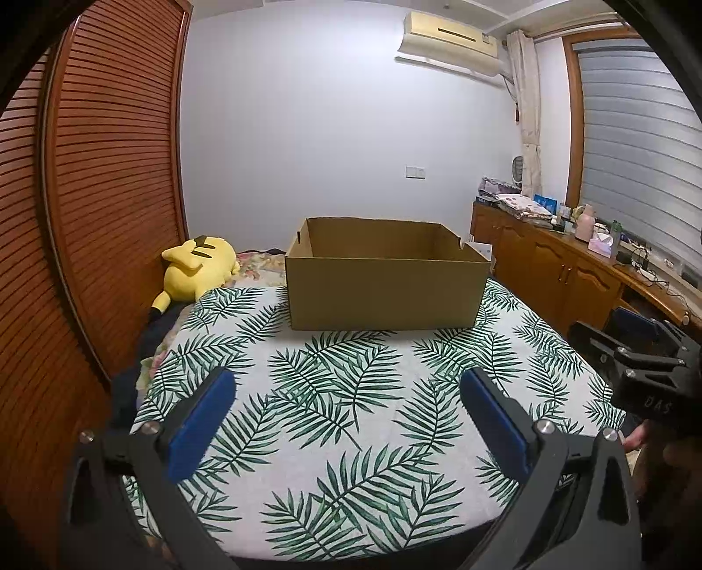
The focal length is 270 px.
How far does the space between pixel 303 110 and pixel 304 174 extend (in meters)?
0.520

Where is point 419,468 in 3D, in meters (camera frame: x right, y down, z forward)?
(0.070, 0.175, 0.218)

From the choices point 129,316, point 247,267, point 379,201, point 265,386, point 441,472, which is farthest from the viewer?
point 379,201

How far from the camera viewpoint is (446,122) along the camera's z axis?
1.815 m

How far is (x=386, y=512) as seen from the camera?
0.176m

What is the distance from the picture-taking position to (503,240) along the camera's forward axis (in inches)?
71.70

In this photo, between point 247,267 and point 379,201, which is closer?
point 247,267

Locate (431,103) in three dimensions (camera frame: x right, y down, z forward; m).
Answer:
(0.679, -1.531, 1.730)

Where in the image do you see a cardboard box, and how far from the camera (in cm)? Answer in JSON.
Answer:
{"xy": [386, 289], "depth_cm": 38.7}

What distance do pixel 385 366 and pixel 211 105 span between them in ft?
7.297

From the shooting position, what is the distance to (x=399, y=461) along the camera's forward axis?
226 mm

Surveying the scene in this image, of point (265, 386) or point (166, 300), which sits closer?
point (265, 386)

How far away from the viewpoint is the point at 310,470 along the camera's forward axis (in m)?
0.215

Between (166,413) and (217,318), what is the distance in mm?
211

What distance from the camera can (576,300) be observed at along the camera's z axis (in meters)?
1.122

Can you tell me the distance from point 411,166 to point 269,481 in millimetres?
2238

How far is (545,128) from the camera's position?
1.455 m

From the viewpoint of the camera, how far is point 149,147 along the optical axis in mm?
692
